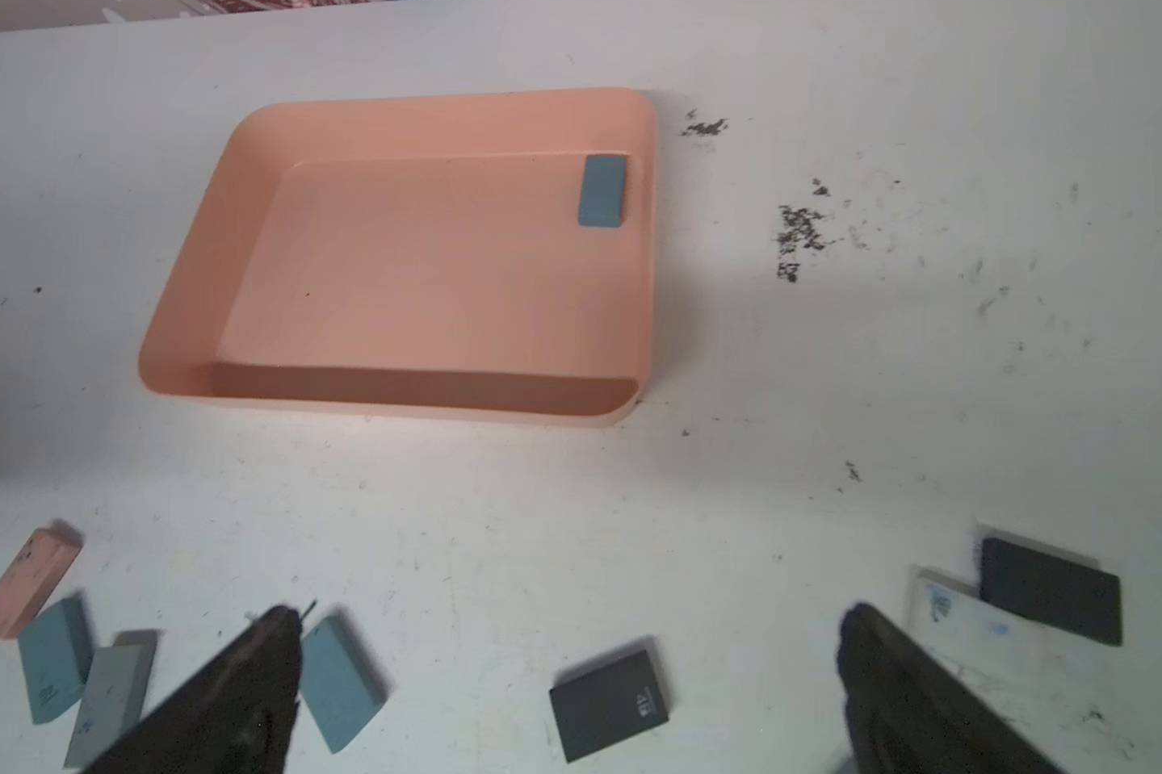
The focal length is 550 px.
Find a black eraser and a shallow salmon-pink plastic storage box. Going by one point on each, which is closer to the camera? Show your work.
Black eraser: pixel (610, 704), depth ≈ 22.4 cm
Shallow salmon-pink plastic storage box: pixel (389, 274), depth ≈ 33.2 cm
Depths: 22.4 < 33.2
Closer: black eraser
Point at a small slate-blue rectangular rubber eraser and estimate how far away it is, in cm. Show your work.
Pixel: (55, 638)
Opposite edges: (47, 608), (67, 709)
Apparent span = sqrt((67 - 47)^2 + (709 - 608)^2) = 103 px
Physical span ≈ 4.7 cm
Distance from the camera = focal length * physical span / apparent span = 550 * 4.7 / 103 = 25.1 cm
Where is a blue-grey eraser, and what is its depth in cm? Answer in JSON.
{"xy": [604, 166], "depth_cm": 33.3}
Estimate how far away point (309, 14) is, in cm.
45.8
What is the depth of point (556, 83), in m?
0.385
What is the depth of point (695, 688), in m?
0.229
